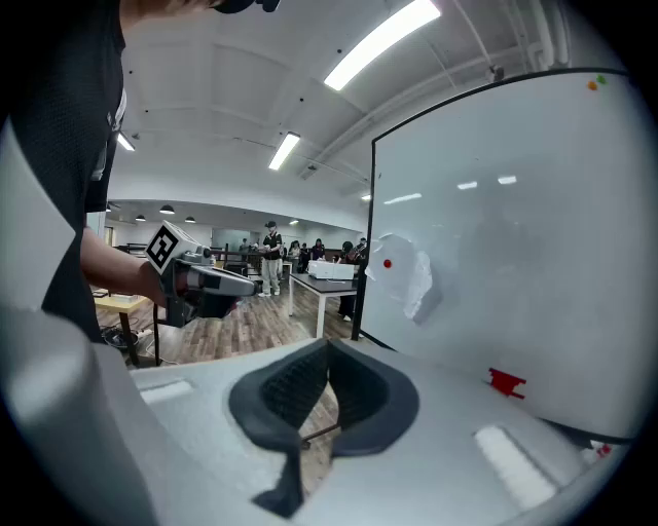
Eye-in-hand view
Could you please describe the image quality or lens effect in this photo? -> The photo has strong fisheye distortion with dark, rounded corners.
What depth would a depth sensor at the camera report for the point at <410, 276>, in meters? -> 0.46 m
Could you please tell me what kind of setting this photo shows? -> A large indoor workspace or lab
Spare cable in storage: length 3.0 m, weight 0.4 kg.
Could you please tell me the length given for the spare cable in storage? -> The spare cable's length is given as 3.0 m.
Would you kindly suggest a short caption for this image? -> Gripper's view beside a whiteboard
